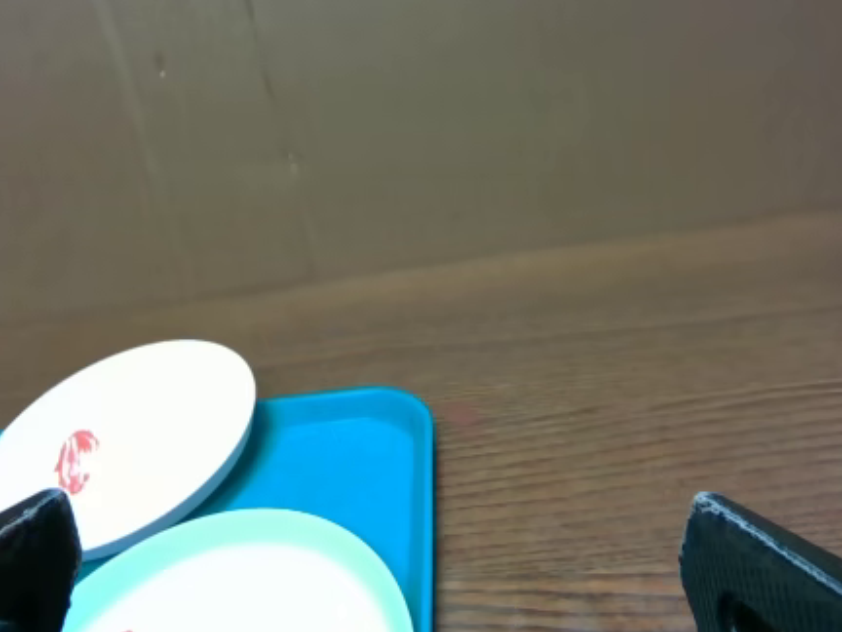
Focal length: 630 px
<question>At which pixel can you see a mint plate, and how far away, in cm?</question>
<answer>x=256, y=580, 31 cm</answer>
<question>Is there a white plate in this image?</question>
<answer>Yes.</answer>
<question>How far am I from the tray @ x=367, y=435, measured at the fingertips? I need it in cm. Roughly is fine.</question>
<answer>31</answer>
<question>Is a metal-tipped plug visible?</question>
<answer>No.</answer>
